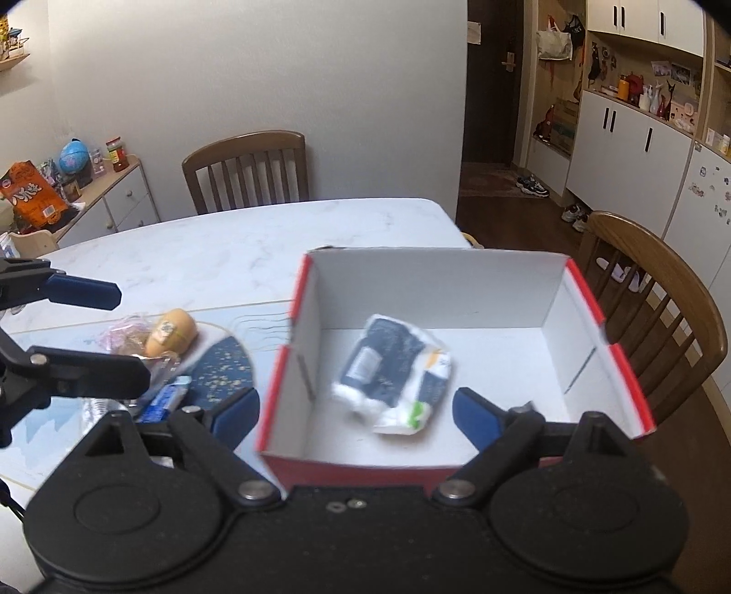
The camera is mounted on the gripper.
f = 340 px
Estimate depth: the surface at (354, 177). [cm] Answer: 125.2
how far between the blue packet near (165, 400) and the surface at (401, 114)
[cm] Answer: 118.9
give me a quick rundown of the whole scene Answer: Black gripper parts with blue pads are in the foreground, over a table with an open white box with red edges that has a blue and white packet in it. To the left of the box are a few small packaged items and a tan rounded object. Behind the table are wooden chairs, white cabinets and a dark door with shoes on the floor nearby.
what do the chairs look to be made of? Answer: Brown wood, by the look of it.
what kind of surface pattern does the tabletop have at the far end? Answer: It's white with faint grey marble-like veining.
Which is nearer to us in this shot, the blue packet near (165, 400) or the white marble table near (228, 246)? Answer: blue packet
